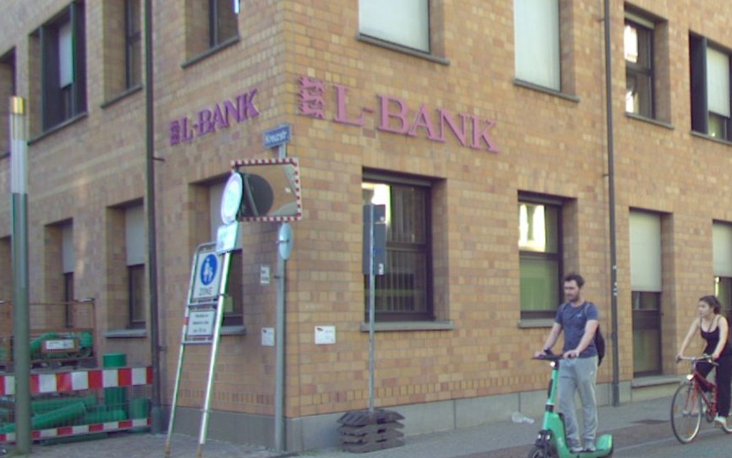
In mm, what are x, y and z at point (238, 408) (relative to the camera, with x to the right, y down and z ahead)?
(-1620, 2284, 11271)

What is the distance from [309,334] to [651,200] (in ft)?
26.0

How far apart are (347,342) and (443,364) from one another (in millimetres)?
1666

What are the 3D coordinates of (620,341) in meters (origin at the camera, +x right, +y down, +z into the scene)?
(2.62, 1.12, 8.33)

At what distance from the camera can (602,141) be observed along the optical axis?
47.5ft

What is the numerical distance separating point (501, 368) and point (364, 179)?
3.49 metres

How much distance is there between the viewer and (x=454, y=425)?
1179cm

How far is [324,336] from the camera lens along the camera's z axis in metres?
10.7

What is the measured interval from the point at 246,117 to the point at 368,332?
3.10m

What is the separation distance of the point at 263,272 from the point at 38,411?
4.00 meters

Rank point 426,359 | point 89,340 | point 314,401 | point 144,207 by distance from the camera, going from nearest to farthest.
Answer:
point 314,401 < point 426,359 < point 144,207 < point 89,340

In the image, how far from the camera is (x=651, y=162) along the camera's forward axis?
608 inches

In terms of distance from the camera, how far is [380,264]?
10526 mm

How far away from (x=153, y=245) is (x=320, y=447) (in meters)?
4.33

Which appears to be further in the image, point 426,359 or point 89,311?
point 89,311

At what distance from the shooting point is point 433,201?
40.7 ft

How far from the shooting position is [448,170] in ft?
40.1

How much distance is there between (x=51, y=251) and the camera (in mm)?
17544

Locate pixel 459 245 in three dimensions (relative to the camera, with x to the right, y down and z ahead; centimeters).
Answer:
(136, 22, 1219)

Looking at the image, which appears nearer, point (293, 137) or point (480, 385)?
point (293, 137)

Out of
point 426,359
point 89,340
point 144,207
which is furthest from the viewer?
point 89,340

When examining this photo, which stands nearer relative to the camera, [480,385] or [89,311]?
[480,385]

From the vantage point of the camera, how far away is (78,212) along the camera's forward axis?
16.1 m
